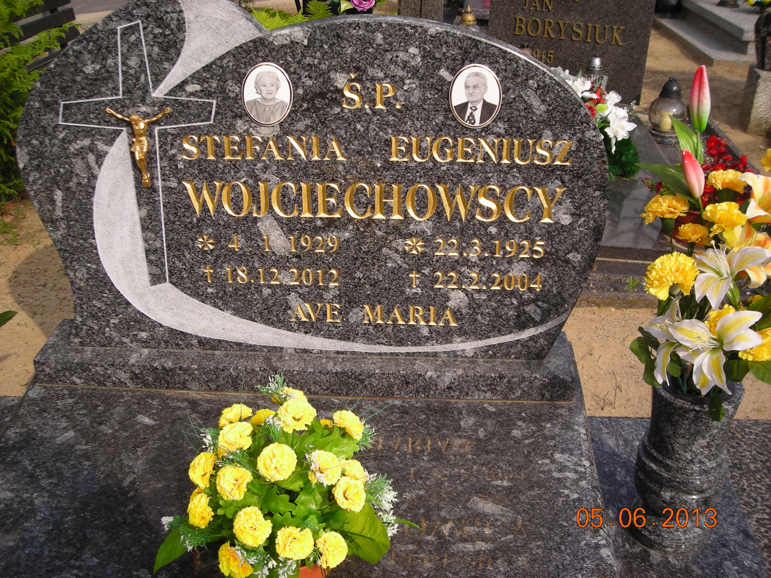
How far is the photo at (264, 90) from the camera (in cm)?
130.8
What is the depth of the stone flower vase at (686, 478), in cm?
137.1
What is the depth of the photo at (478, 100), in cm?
129.0
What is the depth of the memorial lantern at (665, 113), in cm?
334.0
